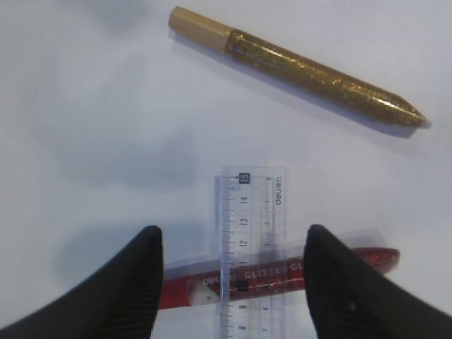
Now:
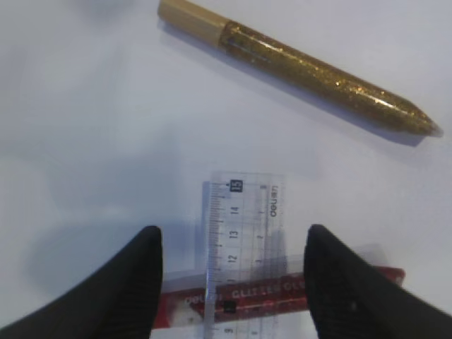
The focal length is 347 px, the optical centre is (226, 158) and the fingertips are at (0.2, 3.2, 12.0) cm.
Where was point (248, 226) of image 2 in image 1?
[257, 214]
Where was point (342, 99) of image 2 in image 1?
[338, 96]
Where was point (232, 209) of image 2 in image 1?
[241, 199]
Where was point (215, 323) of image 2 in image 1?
[230, 300]
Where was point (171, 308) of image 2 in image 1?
[190, 289]
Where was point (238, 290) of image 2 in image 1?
[249, 271]
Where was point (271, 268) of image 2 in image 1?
[278, 250]
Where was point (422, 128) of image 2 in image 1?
[412, 121]
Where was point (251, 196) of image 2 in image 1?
[257, 187]
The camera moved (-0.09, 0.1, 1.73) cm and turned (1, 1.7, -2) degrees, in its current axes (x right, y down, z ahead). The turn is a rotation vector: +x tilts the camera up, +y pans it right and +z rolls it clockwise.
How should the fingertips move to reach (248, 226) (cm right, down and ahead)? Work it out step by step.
Match in image 1: (257, 214)
Lens distortion: small
Without the rotation = (257, 214) rotated by (-1, -1.7, 2) degrees = (245, 221)
Disparity in y = 221 - 226 = -5 px, too small to triangulate
Estimated depth ≈ 14.2 cm
Right of the camera = (x - centre x) · depth / focal length = (248 - 226) · 14.2 / 347 = 0.9 cm
Down from the camera = (y - centre y) · depth / focal length = (226 - 158) · 14.2 / 347 = 2.8 cm
Offset = (right, down, depth) - fingertips = (0.9, 2.8, 14.2) - (0.2, 3.2, 12.0) = (0.7, -0.4, 2.2) cm
Between the fingers? no
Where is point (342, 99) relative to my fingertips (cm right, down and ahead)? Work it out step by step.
Match in image 1: (338, 96)
Lens distortion: small
Without the rotation = (338, 96) rotated by (-1, -1.7, 2) degrees = (328, 106)
Disparity in x = 328 - 342 = -14 px
Pixels from centre = 328 - 226 = 102 px
Depth = (focal length · move right - pixels from centre · move ahead) / disparity = (347 · (-0.09) - 102 · 1.73) / (-14) = (-31.23 - 176.46) / (-14) = -207.69 / (-14) = 14.8 cm
Right of the camera = (x - centre x) · depth / focal length = (342 - 226) · 14.8 / 347 = 4.9 cm
Down from the camera = (y - centre y) · depth / focal length = (99 - 158) · 14.8 / 347 = -2.5 cm
Offset = (right, down, depth) - fingertips = (4.9, -2.5, 14.8) - (0.2, 3.2, 12.0) = (4.7, -5.7, 2.8) cm
Between the fingers? no
